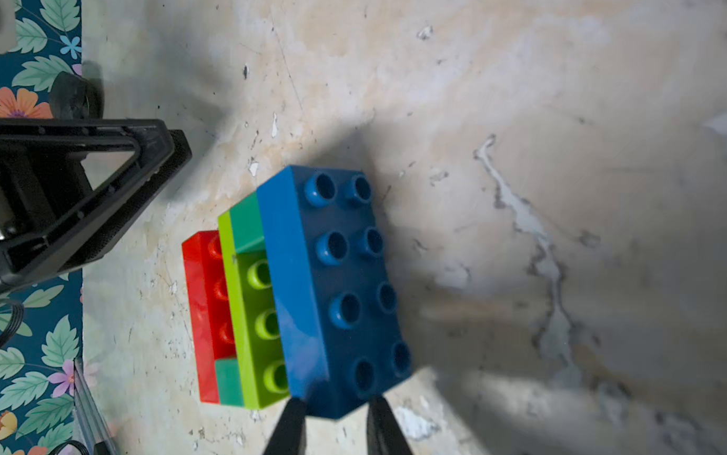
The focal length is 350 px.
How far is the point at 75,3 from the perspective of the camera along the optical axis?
509mm

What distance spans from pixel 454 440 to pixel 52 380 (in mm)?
740

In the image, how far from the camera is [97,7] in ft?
1.297

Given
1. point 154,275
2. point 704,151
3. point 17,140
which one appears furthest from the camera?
point 154,275

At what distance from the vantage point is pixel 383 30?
0.367 feet

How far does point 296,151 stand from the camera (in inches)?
5.60

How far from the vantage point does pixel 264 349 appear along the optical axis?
10.5cm

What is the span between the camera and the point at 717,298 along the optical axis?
6.9cm

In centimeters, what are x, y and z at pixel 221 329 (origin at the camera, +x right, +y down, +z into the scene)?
(-5.0, 3.4, 12.2)

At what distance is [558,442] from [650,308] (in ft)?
0.113

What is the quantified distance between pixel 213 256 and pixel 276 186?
0.049 metres

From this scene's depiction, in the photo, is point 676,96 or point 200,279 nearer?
point 676,96

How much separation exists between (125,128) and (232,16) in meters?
0.077

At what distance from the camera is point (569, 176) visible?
8.2 centimetres

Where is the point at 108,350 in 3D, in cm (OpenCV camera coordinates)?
(-30.2, 13.6, 39.3)

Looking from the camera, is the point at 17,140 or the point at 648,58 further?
the point at 17,140

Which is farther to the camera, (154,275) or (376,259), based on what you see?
(154,275)

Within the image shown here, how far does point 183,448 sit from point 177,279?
108 millimetres

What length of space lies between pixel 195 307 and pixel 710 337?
0.454ft

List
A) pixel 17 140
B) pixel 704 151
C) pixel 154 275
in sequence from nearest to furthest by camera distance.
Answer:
pixel 704 151, pixel 17 140, pixel 154 275

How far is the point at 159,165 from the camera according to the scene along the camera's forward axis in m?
0.141

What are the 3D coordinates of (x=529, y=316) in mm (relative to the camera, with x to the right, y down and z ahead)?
(38, 19, 89)

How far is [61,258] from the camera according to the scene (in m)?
0.128
